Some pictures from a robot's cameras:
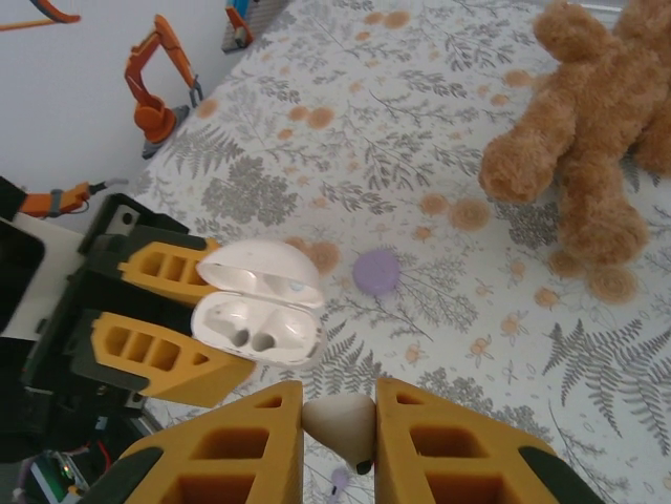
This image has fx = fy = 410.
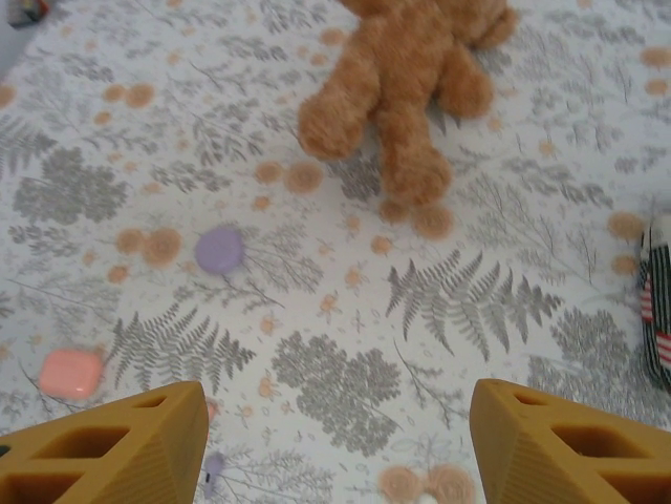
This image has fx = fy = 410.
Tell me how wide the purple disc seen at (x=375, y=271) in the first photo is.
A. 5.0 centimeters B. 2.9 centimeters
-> A.
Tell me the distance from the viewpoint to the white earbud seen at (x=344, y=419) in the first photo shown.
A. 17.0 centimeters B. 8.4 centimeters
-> B.
